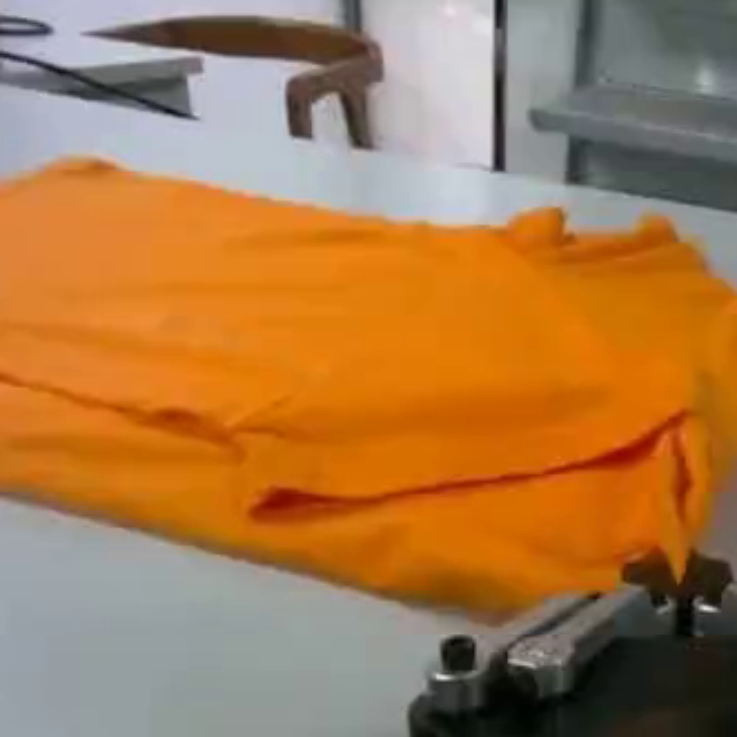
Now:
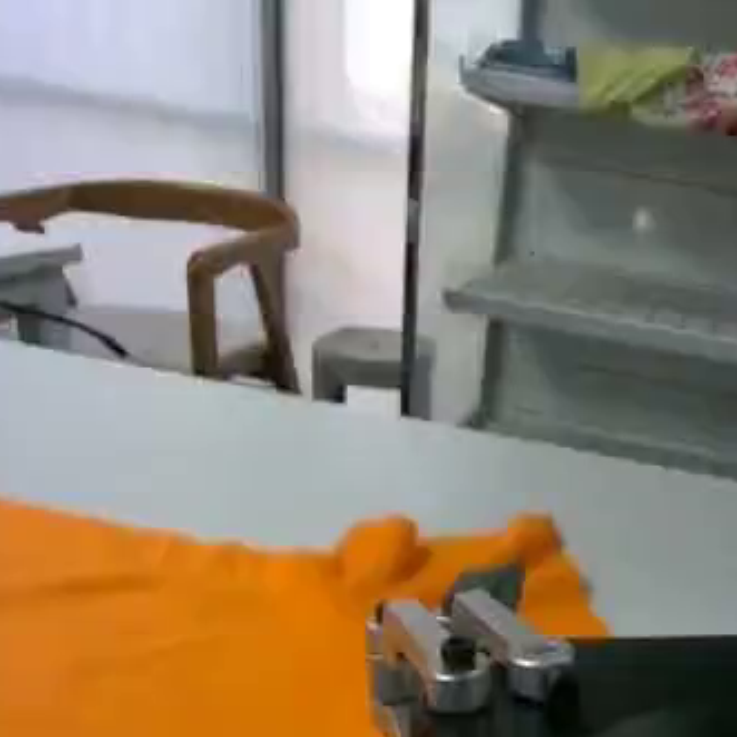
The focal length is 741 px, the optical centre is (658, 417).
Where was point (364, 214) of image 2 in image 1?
[442, 49]
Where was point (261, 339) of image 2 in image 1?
hidden
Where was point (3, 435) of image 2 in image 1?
[197, 171]
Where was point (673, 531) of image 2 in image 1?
out of view
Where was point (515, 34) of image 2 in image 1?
out of view
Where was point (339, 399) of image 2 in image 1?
hidden
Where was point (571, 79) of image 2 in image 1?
out of view
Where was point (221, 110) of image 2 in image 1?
out of view
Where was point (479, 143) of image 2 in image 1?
out of view
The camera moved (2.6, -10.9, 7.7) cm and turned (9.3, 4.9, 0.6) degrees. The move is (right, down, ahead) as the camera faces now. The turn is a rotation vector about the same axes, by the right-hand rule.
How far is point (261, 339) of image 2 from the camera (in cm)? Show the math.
Same point in image 1: hidden, so can't triangulate
Estimated depth ≈ 167.8 cm
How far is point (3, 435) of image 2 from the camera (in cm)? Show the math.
Same point in image 1: (197, 171)
Lens distortion: too large to triangulate
Estimated depth ≈ 49.0 cm
